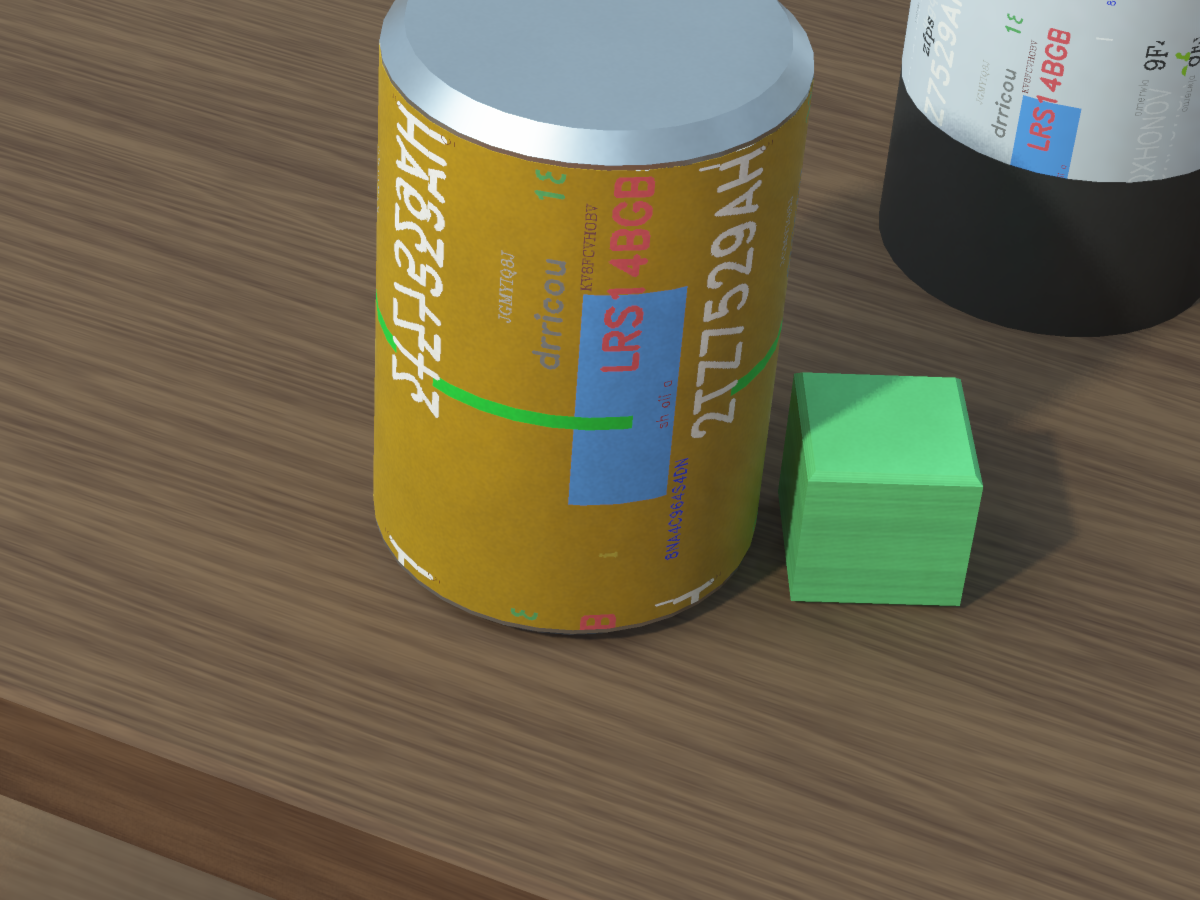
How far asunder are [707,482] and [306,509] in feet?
0.28

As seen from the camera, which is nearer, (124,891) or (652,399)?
(652,399)

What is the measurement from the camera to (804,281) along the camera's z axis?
59.5cm

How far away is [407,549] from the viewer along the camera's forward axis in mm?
503

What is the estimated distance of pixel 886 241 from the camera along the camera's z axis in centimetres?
60.6

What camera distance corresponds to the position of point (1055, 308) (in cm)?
58.1

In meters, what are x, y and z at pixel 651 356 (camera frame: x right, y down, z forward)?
(0.009, -0.016, 0.459)

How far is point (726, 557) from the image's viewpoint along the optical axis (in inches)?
19.88

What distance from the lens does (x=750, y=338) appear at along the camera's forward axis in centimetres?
47.2

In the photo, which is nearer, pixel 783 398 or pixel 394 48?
pixel 394 48

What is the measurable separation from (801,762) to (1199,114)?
6.66 inches

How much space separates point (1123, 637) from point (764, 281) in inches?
4.14

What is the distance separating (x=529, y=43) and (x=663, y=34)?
0.02 m

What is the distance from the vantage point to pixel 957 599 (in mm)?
512

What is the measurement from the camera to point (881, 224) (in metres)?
0.61

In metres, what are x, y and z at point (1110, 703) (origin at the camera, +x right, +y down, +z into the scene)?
(0.094, 0.046, 0.497)

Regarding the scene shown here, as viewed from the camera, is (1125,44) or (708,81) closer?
(708,81)
